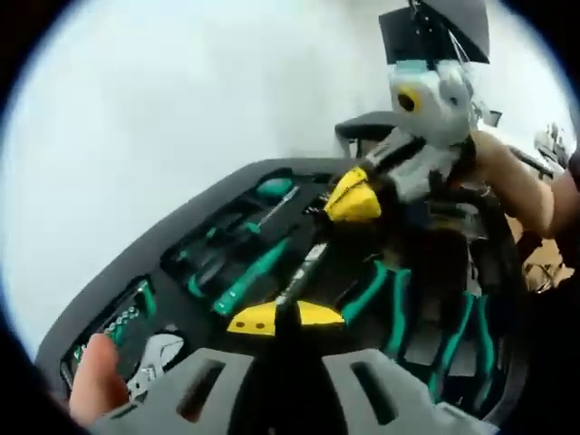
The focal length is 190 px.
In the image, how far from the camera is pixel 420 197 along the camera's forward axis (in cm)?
14.2

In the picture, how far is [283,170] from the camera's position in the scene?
1.228 ft

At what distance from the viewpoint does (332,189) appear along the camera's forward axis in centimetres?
27.8

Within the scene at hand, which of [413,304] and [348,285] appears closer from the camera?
[413,304]

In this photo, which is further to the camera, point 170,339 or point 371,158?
point 371,158

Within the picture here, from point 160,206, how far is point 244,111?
1.303 ft

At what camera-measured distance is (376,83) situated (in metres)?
1.42

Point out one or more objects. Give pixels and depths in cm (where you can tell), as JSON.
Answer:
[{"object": "dark foam toolbox tray", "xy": [137, 259], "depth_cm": 25.8}, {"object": "adjustable wrench", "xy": [154, 358]}]

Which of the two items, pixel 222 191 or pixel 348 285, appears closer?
pixel 348 285

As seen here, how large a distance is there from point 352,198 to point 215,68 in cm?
57.7

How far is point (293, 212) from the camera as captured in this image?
0.810 feet

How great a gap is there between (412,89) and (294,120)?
0.73 metres

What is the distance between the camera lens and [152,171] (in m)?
0.37

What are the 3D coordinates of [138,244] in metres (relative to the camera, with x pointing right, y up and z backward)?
(-0.343, -0.059, -0.319)

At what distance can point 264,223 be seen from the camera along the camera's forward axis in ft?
0.78

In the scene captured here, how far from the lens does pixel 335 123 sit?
3.434 ft

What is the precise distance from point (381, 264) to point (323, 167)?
0.29m

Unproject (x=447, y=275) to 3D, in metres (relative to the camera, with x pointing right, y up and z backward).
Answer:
(0.127, -0.048, -0.117)
